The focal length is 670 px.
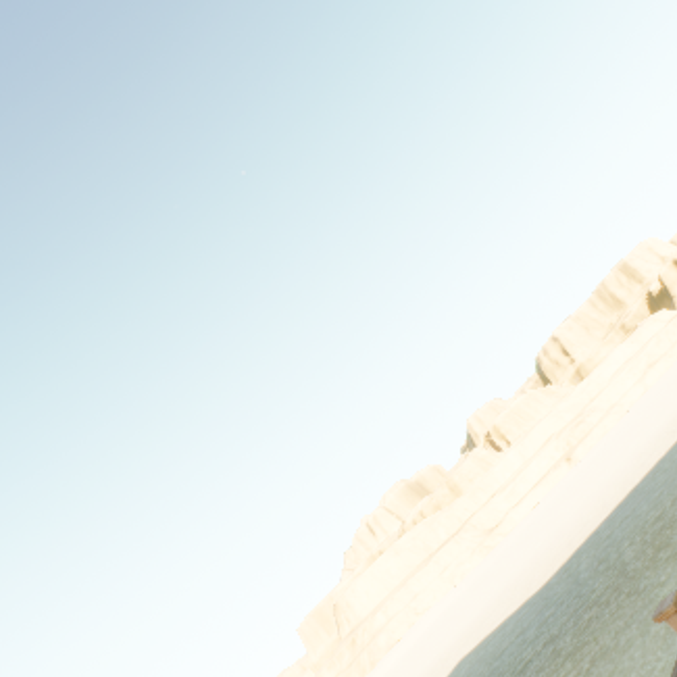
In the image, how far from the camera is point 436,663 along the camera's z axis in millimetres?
27188

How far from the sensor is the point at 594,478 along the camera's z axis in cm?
3853

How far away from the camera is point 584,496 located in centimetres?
3323

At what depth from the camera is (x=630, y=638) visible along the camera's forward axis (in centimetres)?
778

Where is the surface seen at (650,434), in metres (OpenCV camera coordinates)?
(14.67, 4.46, 29.78)

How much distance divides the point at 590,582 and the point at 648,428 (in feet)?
80.1

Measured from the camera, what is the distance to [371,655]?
74.7 m

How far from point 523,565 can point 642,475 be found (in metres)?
12.2

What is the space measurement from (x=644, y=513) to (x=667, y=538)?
3985mm

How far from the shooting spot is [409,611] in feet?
254

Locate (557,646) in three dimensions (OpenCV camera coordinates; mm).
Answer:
(3665, 5074, 10773)

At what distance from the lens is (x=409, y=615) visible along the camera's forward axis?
76.7 m

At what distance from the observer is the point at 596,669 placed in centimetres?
792

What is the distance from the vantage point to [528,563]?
29099 mm

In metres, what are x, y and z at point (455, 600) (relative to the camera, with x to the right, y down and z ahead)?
(11.22, 24.32, 61.50)
